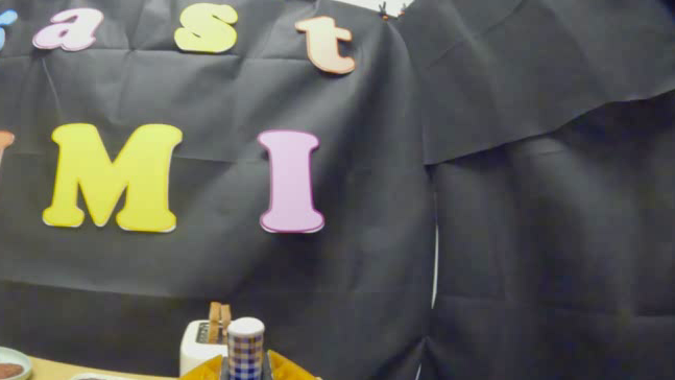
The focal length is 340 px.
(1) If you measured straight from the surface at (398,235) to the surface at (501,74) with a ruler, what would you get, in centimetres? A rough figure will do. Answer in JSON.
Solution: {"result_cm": 62}
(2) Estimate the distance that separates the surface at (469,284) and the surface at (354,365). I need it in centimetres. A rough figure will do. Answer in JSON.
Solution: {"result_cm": 41}
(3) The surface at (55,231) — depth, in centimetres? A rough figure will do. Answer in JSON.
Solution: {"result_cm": 59}
